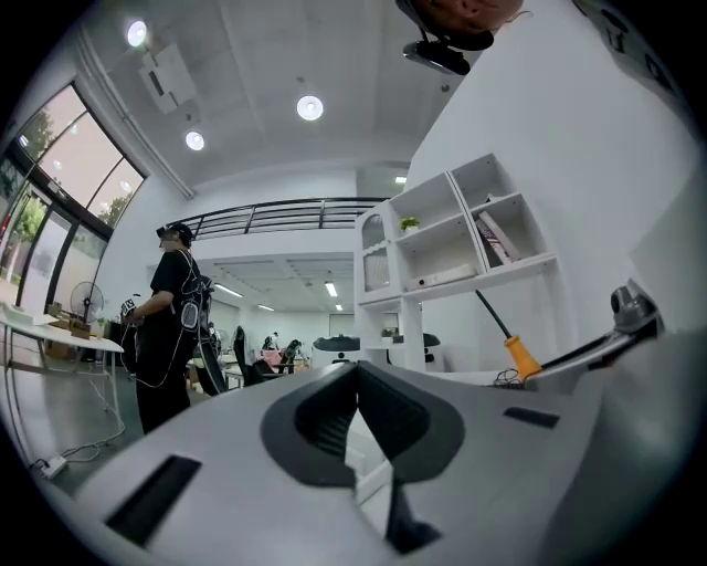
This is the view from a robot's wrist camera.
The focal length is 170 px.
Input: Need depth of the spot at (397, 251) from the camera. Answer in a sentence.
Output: The depth is 0.90 metres.
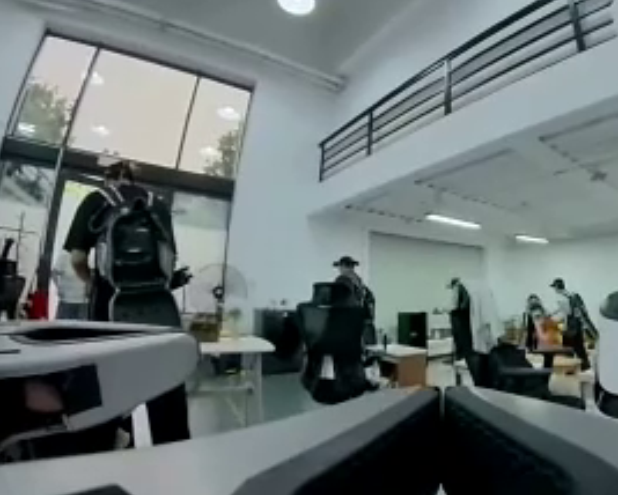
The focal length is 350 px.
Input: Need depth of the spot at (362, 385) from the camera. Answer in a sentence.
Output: The depth is 2.35 metres.
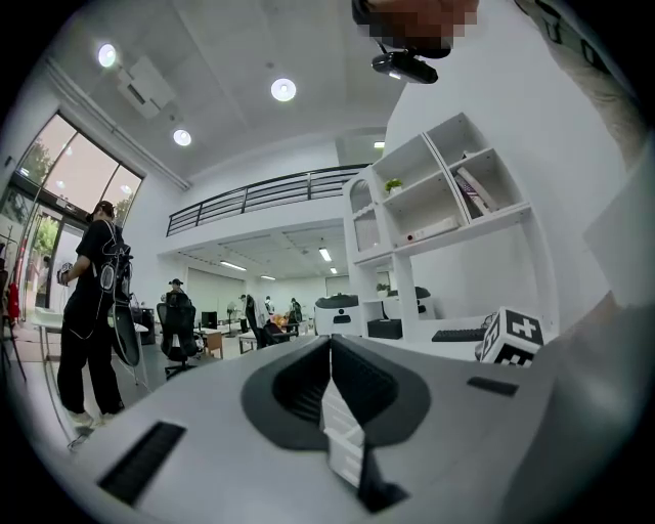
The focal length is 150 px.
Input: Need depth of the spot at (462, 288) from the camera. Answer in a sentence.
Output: The depth is 1.09 metres.
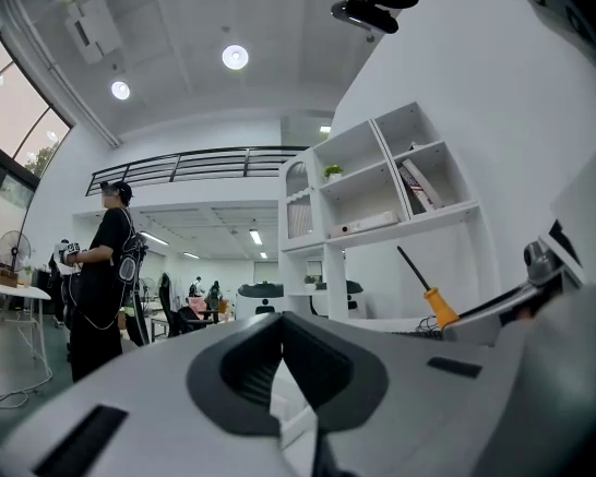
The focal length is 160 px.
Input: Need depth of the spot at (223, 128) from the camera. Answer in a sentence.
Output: The depth is 3.18 metres.
